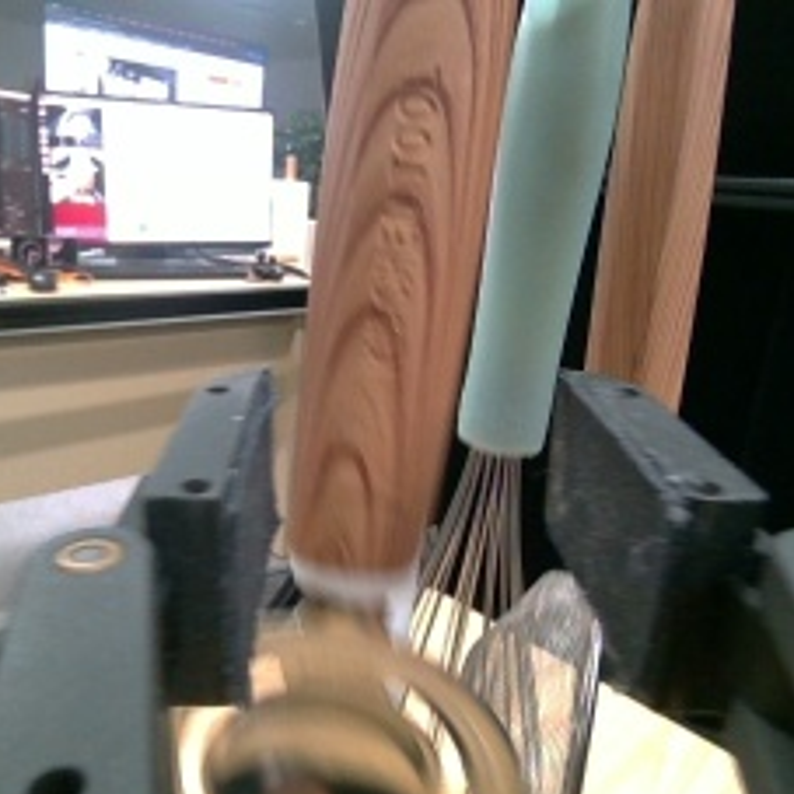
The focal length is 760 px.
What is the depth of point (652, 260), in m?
0.140
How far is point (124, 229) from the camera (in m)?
1.863
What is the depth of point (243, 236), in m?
2.062
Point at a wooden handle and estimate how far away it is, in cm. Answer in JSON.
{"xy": [655, 218], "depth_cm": 14.0}
